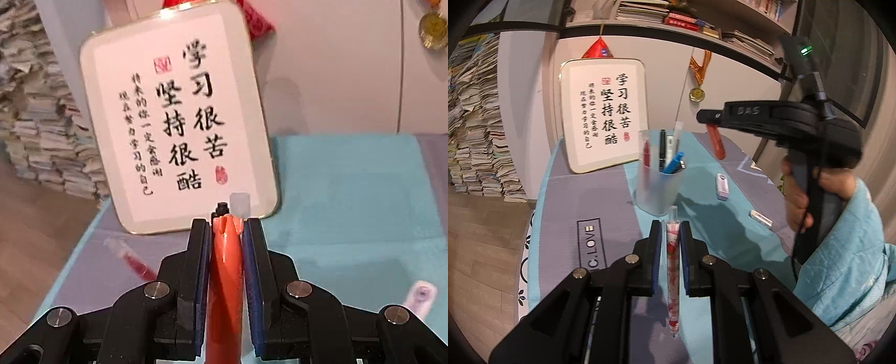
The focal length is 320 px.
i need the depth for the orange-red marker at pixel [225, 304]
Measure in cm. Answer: 11.0
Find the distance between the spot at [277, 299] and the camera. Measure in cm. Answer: 7.9
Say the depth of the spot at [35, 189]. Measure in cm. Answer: 144.7
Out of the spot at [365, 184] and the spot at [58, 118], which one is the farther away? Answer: spot at [58, 118]
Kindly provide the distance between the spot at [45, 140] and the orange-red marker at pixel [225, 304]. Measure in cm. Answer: 127.9
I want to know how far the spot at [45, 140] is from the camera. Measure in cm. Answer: 114.8
